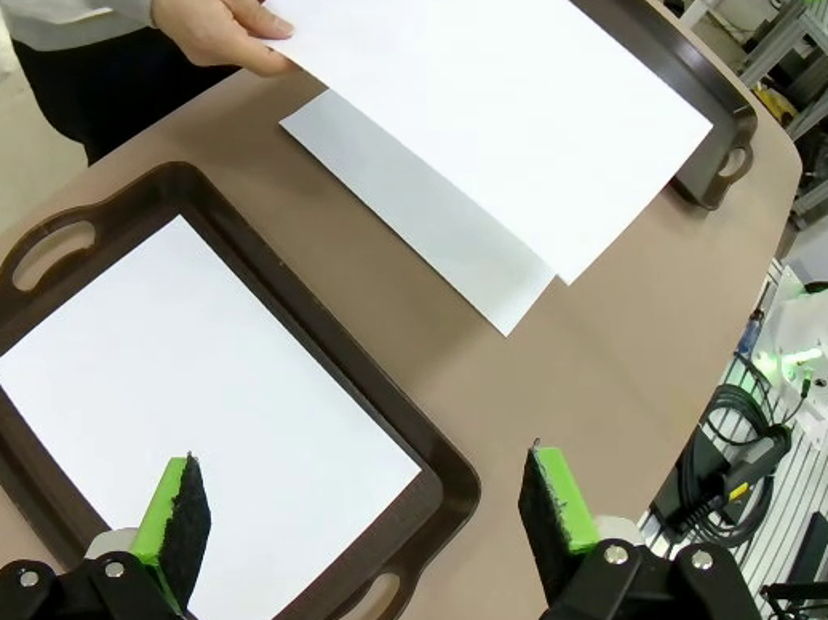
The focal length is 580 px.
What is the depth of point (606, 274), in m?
0.560
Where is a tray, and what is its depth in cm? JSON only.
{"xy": [437, 505], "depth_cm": 44.2}
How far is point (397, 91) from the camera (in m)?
0.370
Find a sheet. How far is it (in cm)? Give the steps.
Pixel: (497, 274)
Edge pixels: (314, 99), (531, 305)
Size in pixels = √((531 - 314)² + (305 - 99)²) = 299 px
Real size ≈ 29.4 cm
Depth = focal length × real size / size in pixels = 580 × 29.4 / 299 = 57.0 cm
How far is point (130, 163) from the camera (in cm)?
50.0
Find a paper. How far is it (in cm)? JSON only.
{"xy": [163, 363], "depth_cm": 44.0}
